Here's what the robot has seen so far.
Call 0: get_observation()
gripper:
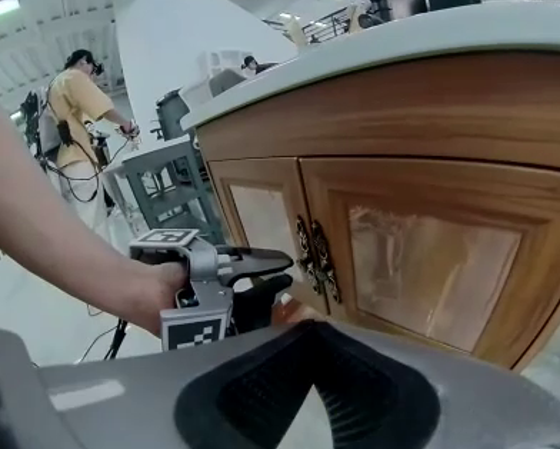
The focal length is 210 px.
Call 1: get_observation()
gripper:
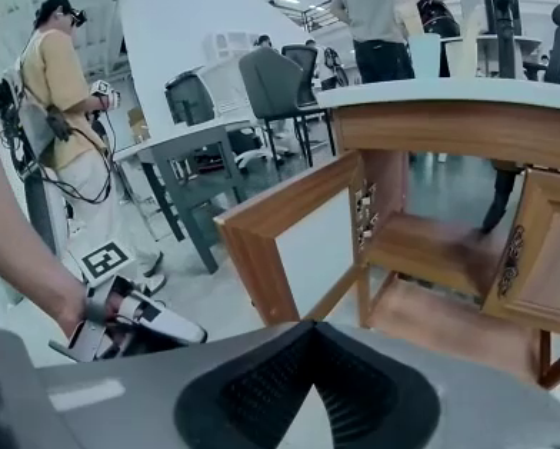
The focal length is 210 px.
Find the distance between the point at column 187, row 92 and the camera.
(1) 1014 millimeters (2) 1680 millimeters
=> 2
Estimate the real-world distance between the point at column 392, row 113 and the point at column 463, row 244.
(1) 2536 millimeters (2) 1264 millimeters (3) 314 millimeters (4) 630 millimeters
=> 3
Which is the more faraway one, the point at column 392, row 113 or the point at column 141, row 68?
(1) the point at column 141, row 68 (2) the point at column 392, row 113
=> 1
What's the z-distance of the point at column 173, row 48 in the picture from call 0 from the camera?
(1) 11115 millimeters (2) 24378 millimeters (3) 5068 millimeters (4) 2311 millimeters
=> 4
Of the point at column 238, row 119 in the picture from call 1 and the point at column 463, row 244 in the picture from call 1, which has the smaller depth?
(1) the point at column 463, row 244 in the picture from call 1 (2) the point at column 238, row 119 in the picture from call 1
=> 1
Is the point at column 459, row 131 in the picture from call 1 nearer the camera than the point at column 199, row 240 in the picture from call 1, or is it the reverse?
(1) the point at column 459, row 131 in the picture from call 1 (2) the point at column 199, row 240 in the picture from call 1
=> 1
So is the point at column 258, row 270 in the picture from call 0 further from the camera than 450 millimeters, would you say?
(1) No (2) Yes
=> 1
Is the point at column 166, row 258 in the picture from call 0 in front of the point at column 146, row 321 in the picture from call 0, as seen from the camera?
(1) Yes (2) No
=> 2
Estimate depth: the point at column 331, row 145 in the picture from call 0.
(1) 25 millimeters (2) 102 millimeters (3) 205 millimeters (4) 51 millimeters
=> 3
